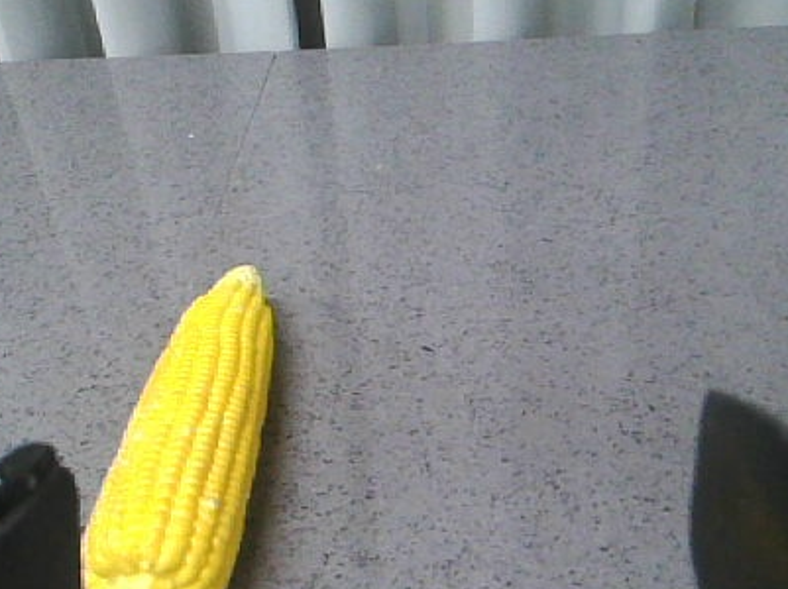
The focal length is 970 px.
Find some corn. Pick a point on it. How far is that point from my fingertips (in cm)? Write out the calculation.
Where the fingertips would meet: pixel (397, 505), depth ≈ 11.7 cm
Corn: pixel (168, 519), depth ≈ 31.1 cm
Forward = object depth − fingertip depth = 31.1 − 11.7 = 19.4 cm
Right of the fingertips ≈ -6.9 cm
Down from the fingertips ≈ 5.8 cm
Distance = √(forward² + right² + down²) = √(19.4² + (-6.9)² + 5.8²) = 21.4 cm
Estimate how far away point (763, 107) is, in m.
0.618
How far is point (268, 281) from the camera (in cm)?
49.6
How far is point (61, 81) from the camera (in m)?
0.733
